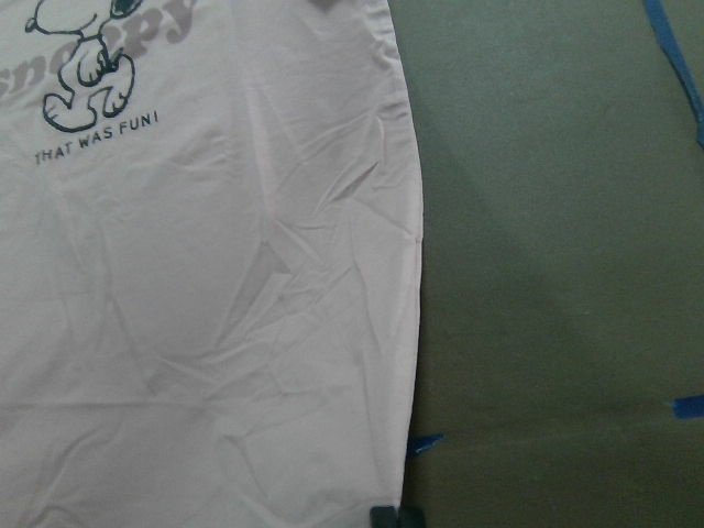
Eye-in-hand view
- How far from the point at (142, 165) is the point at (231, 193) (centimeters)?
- 8 centimeters.
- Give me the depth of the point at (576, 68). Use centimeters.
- 31 centimeters.
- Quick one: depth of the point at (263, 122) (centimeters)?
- 34 centimeters.
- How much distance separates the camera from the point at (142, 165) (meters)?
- 0.36 meters.
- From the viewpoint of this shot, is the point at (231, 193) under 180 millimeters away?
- No.
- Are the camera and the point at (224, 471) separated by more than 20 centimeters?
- Yes.
